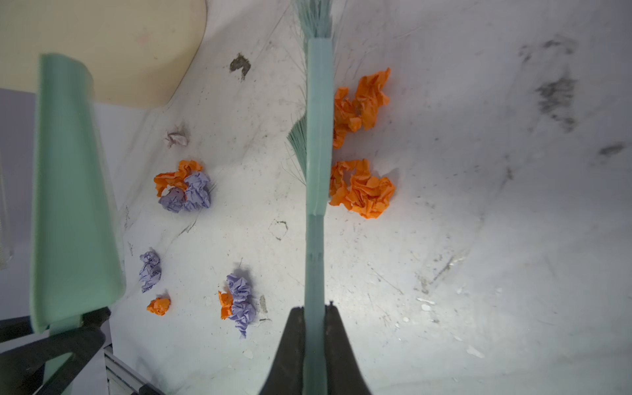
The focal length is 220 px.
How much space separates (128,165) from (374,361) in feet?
1.558

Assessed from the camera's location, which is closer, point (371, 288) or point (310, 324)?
point (310, 324)

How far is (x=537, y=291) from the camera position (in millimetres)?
129

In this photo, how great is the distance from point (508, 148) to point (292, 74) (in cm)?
17.3

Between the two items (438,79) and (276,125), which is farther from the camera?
(276,125)

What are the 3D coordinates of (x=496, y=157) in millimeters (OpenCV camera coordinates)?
(113, -19, 135)

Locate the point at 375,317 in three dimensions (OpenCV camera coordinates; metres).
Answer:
(0.051, 0.096, 0.181)

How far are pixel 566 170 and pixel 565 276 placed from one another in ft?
0.182

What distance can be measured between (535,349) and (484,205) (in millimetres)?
84

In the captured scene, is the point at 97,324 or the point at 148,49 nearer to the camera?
the point at 97,324

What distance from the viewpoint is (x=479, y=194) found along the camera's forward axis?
0.140 metres

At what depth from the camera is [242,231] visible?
25.6 centimetres

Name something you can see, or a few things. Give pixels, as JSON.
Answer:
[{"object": "green brush", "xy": [318, 137]}]

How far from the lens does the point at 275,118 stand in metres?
0.220

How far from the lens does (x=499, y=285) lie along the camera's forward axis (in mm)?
138

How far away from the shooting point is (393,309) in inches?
6.80

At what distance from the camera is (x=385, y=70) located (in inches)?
6.47

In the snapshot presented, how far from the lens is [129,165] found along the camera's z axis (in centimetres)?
39.9
